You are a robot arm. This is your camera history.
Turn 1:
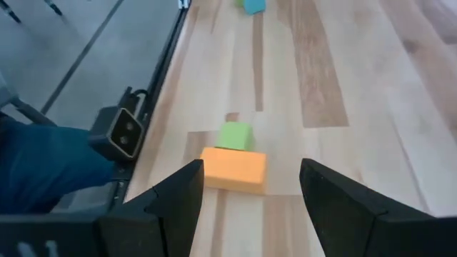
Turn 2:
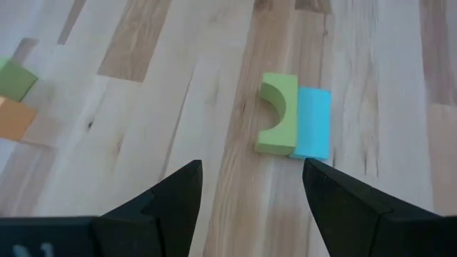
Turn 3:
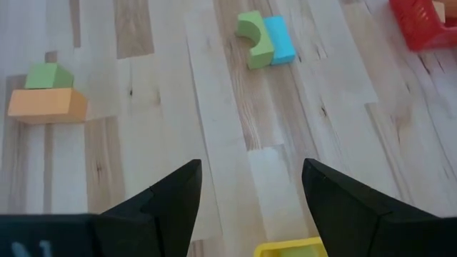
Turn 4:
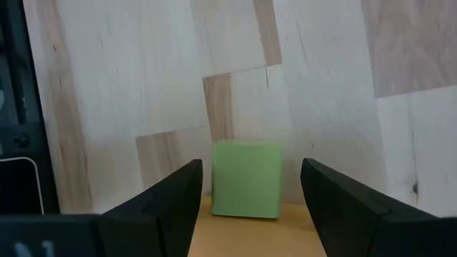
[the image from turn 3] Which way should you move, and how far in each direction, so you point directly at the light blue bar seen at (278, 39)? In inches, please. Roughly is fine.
right 2 in, up 2 in
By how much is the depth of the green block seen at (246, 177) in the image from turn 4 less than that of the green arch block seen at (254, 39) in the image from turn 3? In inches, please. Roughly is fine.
8 in
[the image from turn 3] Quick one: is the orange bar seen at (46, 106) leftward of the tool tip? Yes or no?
yes
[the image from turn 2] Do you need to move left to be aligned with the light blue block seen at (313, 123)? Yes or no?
no
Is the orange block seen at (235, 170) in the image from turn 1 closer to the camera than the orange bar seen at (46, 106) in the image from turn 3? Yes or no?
yes
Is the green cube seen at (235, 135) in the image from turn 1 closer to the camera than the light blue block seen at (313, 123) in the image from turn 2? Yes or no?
no
